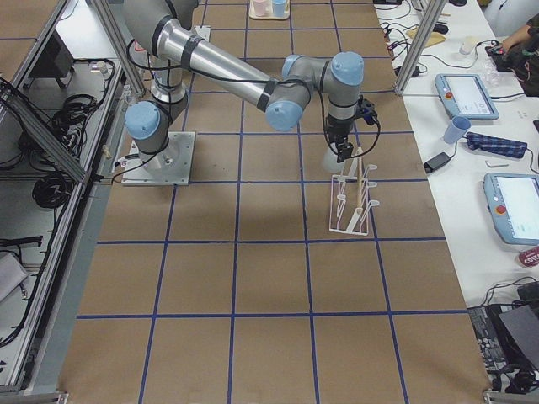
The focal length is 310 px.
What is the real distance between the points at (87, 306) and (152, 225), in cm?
31.1
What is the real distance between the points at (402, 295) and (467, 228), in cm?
42.7
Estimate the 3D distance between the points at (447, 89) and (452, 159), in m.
0.41
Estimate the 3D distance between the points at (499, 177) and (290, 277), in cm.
93.6
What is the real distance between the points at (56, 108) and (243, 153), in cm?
184.0
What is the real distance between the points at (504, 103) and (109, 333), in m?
1.89
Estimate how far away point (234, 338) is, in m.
0.92
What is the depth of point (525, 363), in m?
0.85
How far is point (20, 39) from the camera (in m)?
1.58
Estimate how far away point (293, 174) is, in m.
1.20
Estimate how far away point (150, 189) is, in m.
1.17
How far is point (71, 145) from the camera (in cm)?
204.3
